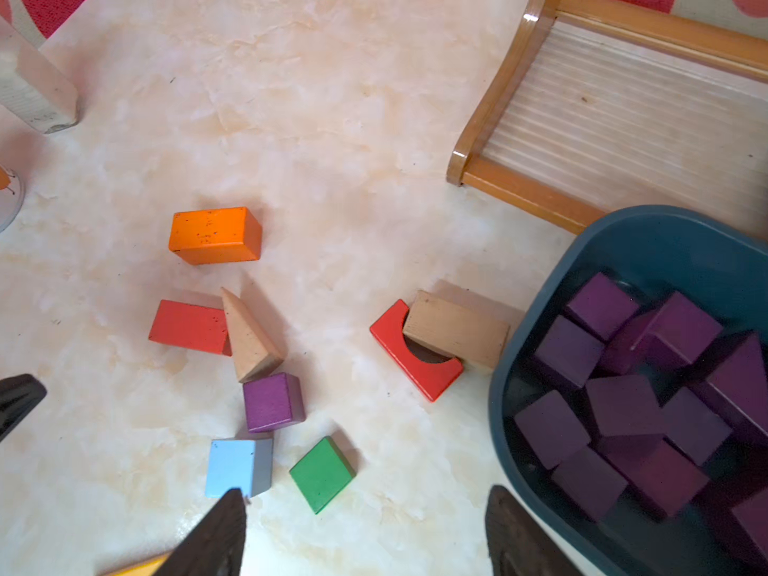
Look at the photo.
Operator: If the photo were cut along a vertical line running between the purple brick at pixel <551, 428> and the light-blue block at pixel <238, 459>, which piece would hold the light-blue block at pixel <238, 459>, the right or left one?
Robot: left
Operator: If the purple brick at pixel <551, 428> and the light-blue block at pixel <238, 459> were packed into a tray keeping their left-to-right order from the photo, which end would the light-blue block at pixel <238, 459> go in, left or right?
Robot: left
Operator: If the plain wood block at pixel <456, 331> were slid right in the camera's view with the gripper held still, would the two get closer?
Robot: no
